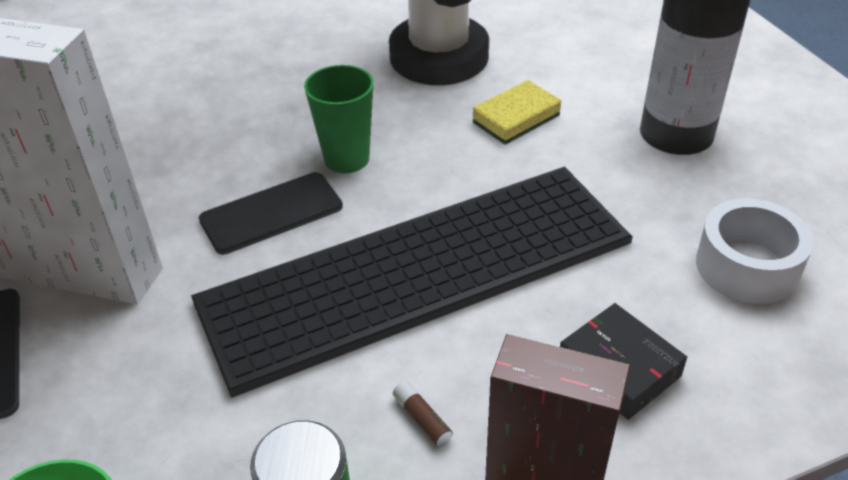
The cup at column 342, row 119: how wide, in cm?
Approximately 6.5 cm.
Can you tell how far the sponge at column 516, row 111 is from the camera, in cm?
Approximately 104.6 cm.
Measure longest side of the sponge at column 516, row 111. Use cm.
Approximately 9.9 cm.
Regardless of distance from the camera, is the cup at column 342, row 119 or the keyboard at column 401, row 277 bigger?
The keyboard.
